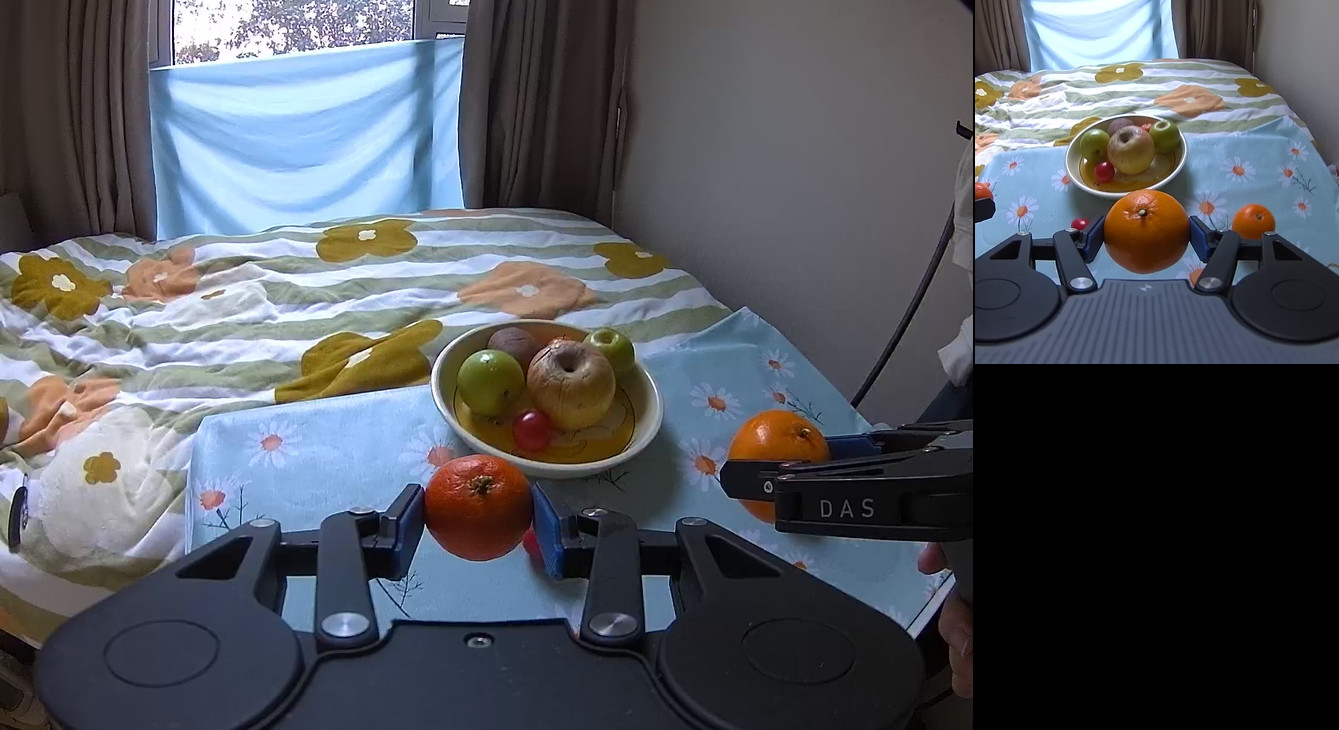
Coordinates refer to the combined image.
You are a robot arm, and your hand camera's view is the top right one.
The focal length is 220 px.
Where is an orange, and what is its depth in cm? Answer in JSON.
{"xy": [1146, 231], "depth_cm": 11.1}
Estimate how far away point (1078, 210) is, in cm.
30.9
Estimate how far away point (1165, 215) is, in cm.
11.6
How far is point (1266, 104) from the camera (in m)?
0.78
